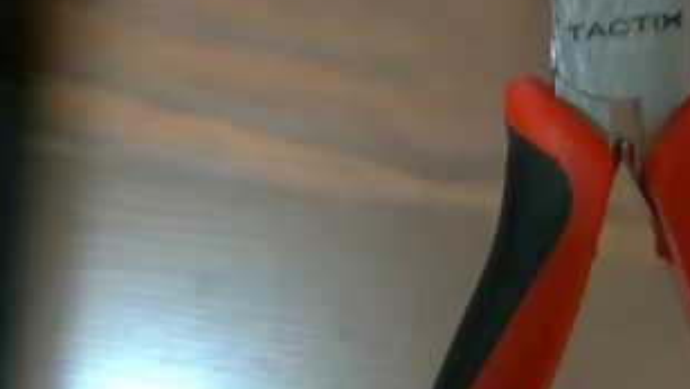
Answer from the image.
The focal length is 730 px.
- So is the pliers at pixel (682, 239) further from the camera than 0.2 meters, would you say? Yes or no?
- No
